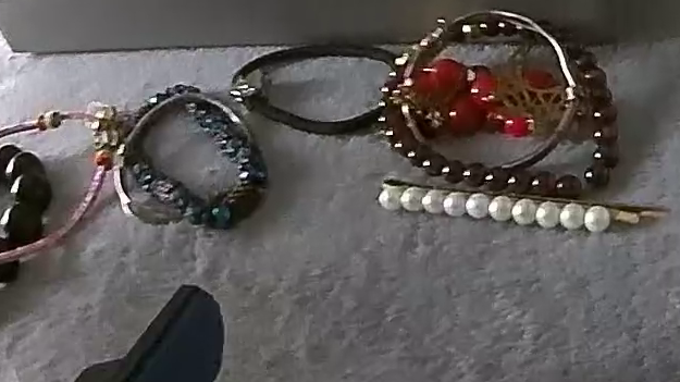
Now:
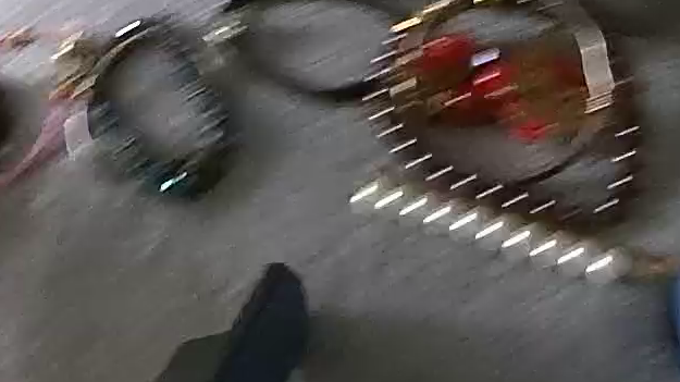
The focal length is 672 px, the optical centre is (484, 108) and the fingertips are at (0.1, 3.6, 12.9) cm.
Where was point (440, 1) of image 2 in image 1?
[424, 40]
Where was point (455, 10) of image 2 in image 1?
[438, 45]
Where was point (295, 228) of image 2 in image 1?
[331, 232]
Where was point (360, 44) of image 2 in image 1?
[363, 84]
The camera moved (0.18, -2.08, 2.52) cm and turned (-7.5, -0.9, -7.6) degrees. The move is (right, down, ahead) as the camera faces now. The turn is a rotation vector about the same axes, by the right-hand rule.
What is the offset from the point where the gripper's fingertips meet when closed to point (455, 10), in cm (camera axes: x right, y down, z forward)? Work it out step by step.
In image 1: (438, 45)
Lens distortion: small
With the camera's turn undone = (438, 45) rotated by (7.5, 0.9, 7.6) degrees = (463, -50)
Parallax in y = -50 − 10 = -60 px
Pixels from centre = -50 − 108 = -158 px
Depth = (focal length × move down − pixels from centre × move ahead) ÷ parallax = (672 × (-2.08) − (-158) × 2.52) ÷ (-60) = (-1397.76 − (-398.16)) ÷ (-60) = -999.6 ÷ (-60) = 16.7 cm
Right of the camera = (x − centre x) × depth ÷ focal length = (455 − 484) × 16.7 ÷ 672 = -0.7 cm
Down from the camera = (y − centre y) × depth ÷ focal length = (10 − 108) × 16.7 ÷ 672 = -2.4 cm
Offset = (right, down, depth) − fingertips = (-0.7, -2.4, 16.7) − (0.1, 3.6, 12.9) = (-0.8, -6.0, 3.8) cm
Between the fingers? no
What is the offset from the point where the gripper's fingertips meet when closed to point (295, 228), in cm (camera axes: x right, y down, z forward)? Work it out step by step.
In image 1: (331, 232)
Lens distortion: small
With the camera's turn undone = (331, 232) rotated by (7.5, 0.9, 7.6) degrees = (335, 123)
Parallax in y = 123 − 228 = -105 px
Pixels from centre = 123 − 108 = 15 px
Depth = (focal length × move down − pixels from centre × move ahead) ÷ parallax = (672 × (-2.08) − 15 × 2.52) ÷ (-105) = (-1397.76 − 37.8) ÷ (-105) = -1435.56 ÷ (-105) = 13.7 cm
Right of the camera ≈ -4.0 cm
Down from the camera ≈ 2.5 cm
Offset = (right, down, depth) − fingertips = (-4.0, 2.5, 13.7) − (0.1, 3.6, 12.9) = (-4.1, -1.1, 0.8) cm
Between the fingers? maybe
